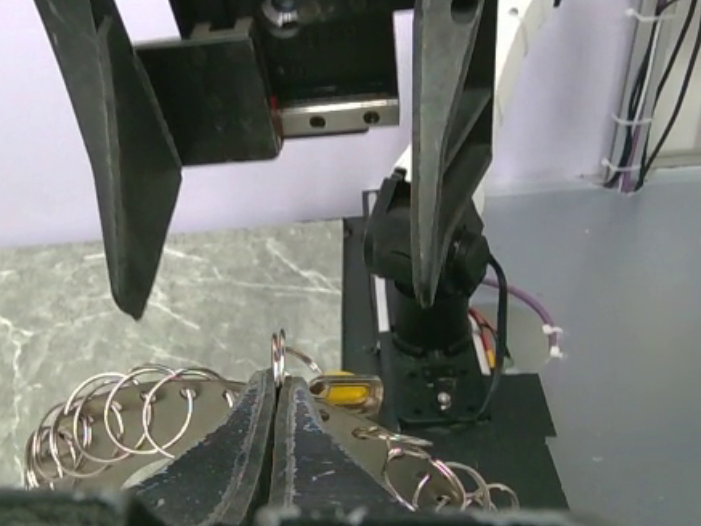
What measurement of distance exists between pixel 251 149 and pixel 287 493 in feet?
0.591

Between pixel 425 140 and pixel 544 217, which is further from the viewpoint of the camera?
pixel 544 217

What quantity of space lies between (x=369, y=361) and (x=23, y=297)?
0.403 m

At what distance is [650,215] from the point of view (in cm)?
70.0

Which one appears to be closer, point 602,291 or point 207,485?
point 207,485

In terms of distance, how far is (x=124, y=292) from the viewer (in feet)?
0.613

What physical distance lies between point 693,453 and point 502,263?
0.260m

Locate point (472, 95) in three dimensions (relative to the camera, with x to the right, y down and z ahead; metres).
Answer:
(0.038, -0.053, 0.206)

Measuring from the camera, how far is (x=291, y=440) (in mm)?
98

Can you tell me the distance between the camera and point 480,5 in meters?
0.172

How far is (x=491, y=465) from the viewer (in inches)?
17.21

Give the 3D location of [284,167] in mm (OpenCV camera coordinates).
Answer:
(-82, -116, 779)

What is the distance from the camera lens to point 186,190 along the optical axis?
79.2 cm

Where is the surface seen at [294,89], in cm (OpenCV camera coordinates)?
(-2.1, -6.4, 23.9)

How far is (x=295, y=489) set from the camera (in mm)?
79

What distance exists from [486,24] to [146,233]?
4.84 inches

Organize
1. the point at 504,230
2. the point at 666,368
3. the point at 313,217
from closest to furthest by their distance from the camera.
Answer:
the point at 666,368, the point at 504,230, the point at 313,217

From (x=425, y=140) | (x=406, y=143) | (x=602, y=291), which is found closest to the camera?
(x=425, y=140)

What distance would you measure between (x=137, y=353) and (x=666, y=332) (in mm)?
469

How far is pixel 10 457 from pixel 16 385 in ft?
0.298

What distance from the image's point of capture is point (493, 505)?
1.341 feet

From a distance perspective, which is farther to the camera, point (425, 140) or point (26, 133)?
point (26, 133)

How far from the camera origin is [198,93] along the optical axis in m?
0.223
